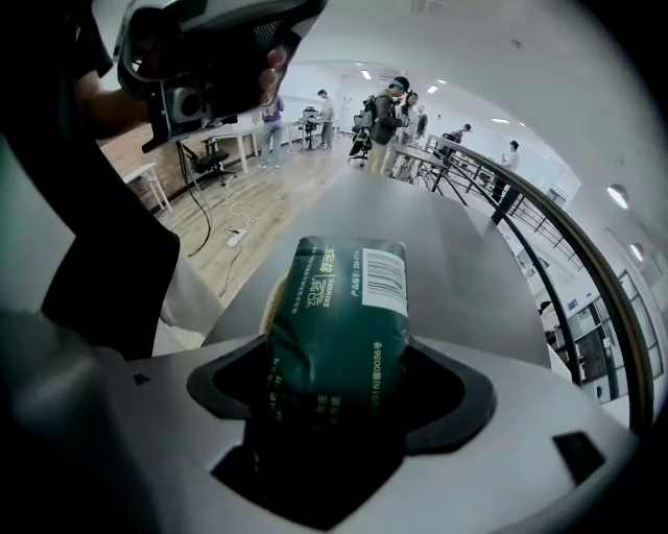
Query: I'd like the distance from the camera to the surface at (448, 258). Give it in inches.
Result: 15.2
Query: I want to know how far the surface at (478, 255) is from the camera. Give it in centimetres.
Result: 41.6
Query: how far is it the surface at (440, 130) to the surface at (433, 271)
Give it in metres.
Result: 6.122
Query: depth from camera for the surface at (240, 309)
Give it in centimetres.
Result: 24.5
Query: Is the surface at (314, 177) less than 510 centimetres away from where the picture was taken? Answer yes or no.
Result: Yes
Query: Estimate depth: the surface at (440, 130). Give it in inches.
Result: 138.4
